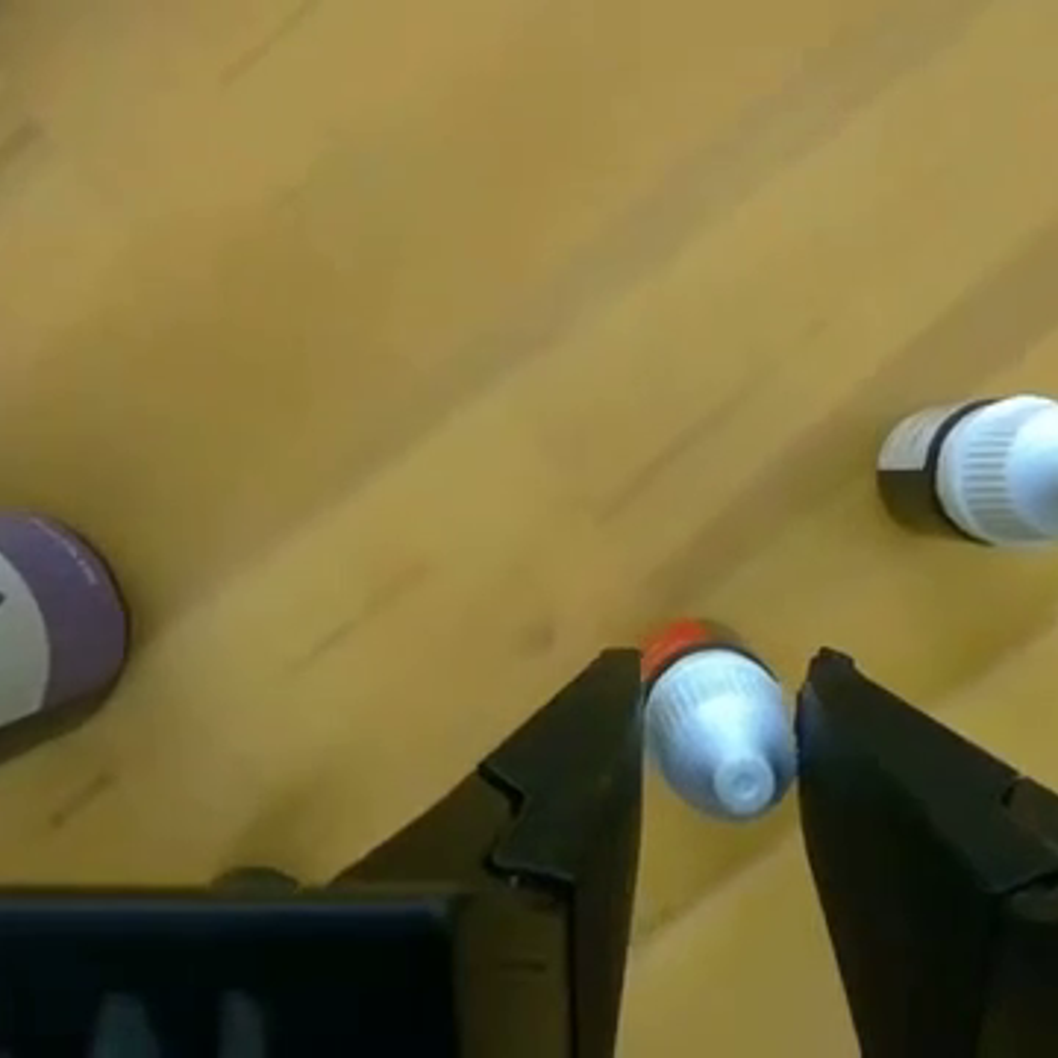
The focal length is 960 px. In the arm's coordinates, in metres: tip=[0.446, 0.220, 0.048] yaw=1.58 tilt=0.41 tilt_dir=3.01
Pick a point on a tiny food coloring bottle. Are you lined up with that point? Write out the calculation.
Tiny food coloring bottle: at (712, 724)
Where the gripper would land: (736, 703)
Gap right in the picture ≈ -0.004 m
Gap up in the picture ≈ -0.001 m
Picture right, in the arm's axes = (cos(yaw), sin(yaw)) = (cos(1.58), sin(1.58)) = (-0.009, 1.000)
Picture up, in the arm's axes = (-sin(yaw), cos(yaw)) = (-1.000, -0.009)
Move = gap right × picture right + gap up × picture up = -0.004 × (-0.009, 1.000) + (-0.001) × (-1.000, -0.009) = (0.001, -0.004) m
Target = tip + move = (0.446, 0.220) + (0.001, -0.004) = (0.447, 0.216) m
Length of the move = √(0.001² + (-0.004)²) = 0.004 m
Lined up (within 0.02 m)? 0.004 < 0.02, so yes
